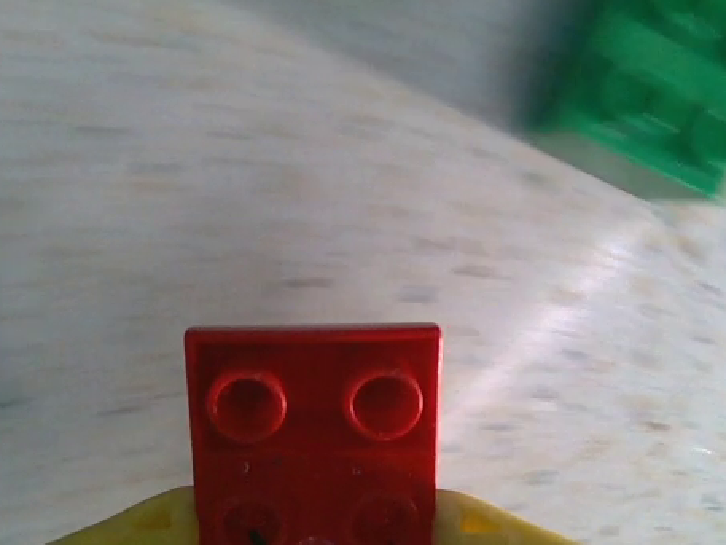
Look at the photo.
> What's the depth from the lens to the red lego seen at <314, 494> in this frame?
8.1 cm.
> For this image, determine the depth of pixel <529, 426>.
13.1 cm.
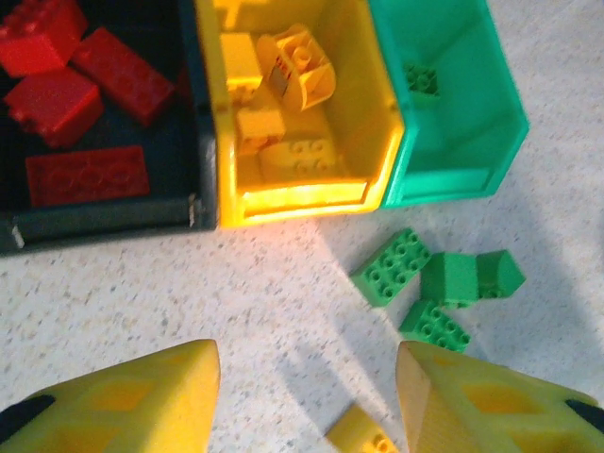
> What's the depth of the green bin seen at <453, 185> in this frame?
29.8 cm.
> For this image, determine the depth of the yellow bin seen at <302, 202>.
25.1 cm.
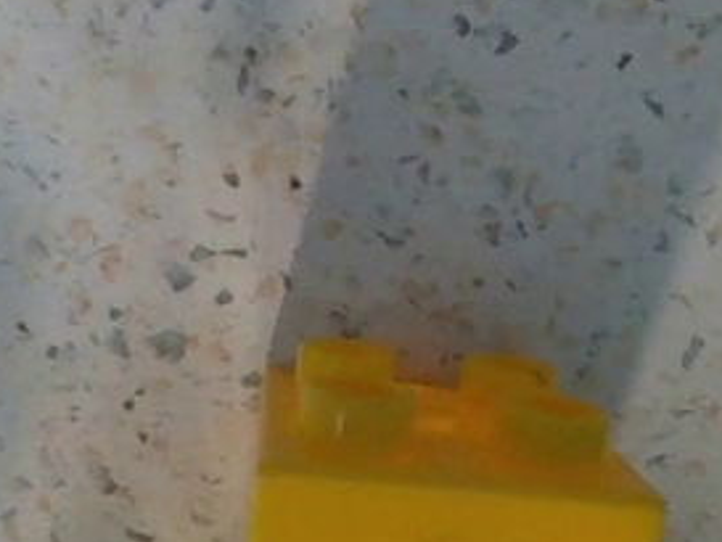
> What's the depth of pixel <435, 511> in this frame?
7.8 cm.
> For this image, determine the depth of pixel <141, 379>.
10.6 cm.
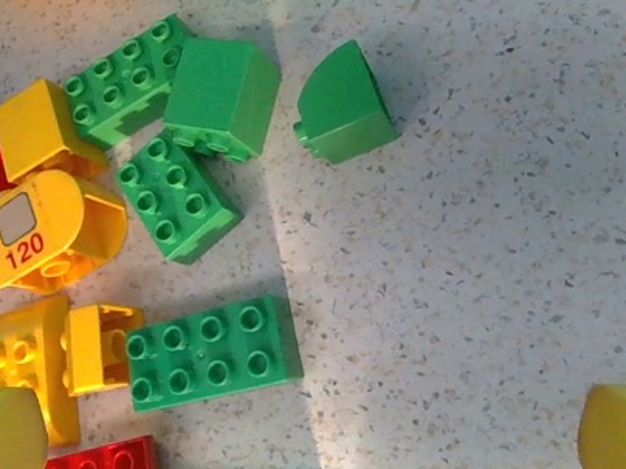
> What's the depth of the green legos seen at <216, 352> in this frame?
22.7 cm.
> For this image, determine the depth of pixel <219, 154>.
26.2 cm.
